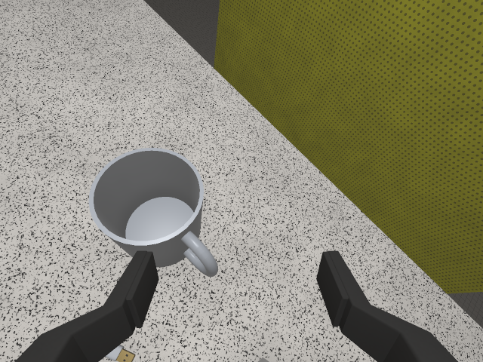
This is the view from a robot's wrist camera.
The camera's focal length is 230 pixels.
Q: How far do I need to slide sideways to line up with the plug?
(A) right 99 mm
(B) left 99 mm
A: B
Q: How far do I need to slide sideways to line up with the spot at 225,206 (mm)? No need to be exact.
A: left 17 mm
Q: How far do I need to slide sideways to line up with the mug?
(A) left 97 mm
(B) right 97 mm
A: A
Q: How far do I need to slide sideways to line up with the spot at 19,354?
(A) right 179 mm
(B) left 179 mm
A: B
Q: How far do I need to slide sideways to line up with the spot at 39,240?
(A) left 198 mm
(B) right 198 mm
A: A
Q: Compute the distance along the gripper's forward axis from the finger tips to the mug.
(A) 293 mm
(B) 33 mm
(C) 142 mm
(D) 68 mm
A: C
